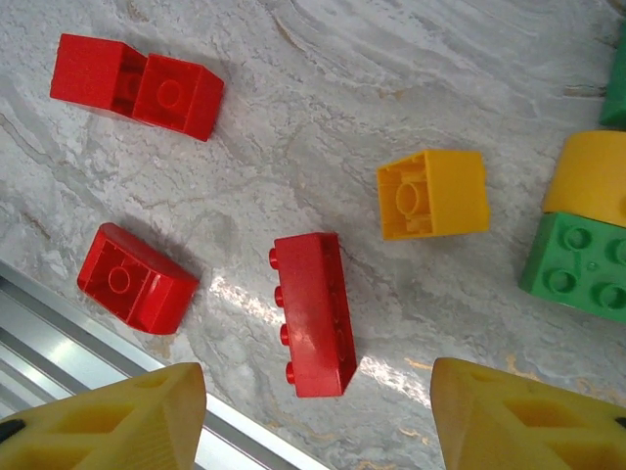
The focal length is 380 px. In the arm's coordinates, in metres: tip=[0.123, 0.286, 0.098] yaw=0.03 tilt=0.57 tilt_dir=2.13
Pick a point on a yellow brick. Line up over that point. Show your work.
Yellow brick: at (432, 192)
Spot straight below the gripper: (375, 319)
Gap right in the picture ≈ 0.028 m
Gap up in the picture ≈ 0.052 m
Picture right, in the arm's axes = (cos(yaw), sin(yaw)) = (cos(0.03), sin(0.03)) = (1.000, 0.030)
Picture up, in the arm's axes = (-sin(yaw), cos(yaw)) = (-0.030, 1.000)
Move = gap right · picture right + gap up · picture up = 0.028 · (1.000, 0.030) + 0.052 · (-0.030, 1.000) = (0.026, 0.053) m
Target = tip + move = (0.123, 0.286) + (0.026, 0.053) = (0.149, 0.339) m
Distance to move = √(0.026² + 0.053²) = 0.059 m
Lined up to begin with (within 0.02 m)? 0.059 ≥ 0.02, so no
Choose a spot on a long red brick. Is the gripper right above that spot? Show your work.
Long red brick: at (313, 311)
Spot straight below the gripper: (375, 319)
Gap right in the picture ≈ -0.018 m
Gap up in the picture ≈ 0.009 m
Picture right, in the arm's axes = (cos(yaw), sin(yaw)) = (cos(0.03), sin(0.03)) = (1.000, 0.030)
Picture up, in the arm's axes = (-sin(yaw), cos(yaw)) = (-0.030, 1.000)
Move = gap right · picture right + gap up · picture up = -0.018 · (1.000, 0.030) + 0.009 · (-0.030, 1.000) = (-0.018, 0.008) m
Target = tip + move = (0.123, 0.286) + (-0.018, 0.008) = (0.105, 0.294) m
Distance to move = √((-0.018)² + 0.008²) = 0.01970 m
Lined up (within 0.02 m)? 0.01970 < 0.02, so yes
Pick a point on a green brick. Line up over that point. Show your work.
Green brick: at (579, 265)
Spot straight below the gripper: (375, 319)
Gap right in the picture ≈ 0.077 m
Gap up in the picture ≈ 0.025 m
Picture right, in the arm's axes = (cos(yaw), sin(yaw)) = (cos(0.03), sin(0.03)) = (1.000, 0.030)
Picture up, in the arm's axes = (-sin(yaw), cos(yaw)) = (-0.030, 1.000)
Move = gap right · picture right + gap up · picture up = 0.077 · (1.000, 0.030) + 0.025 · (-0.030, 1.000) = (0.076, 0.027) m
Target = tip + move = (0.123, 0.286) + (0.076, 0.027) = (0.199, 0.313) m
Distance to move = √(0.076² + 0.027²) = 0.081 m
Lined up to begin with (within 0.02 m)? 0.081 ≥ 0.02, so no
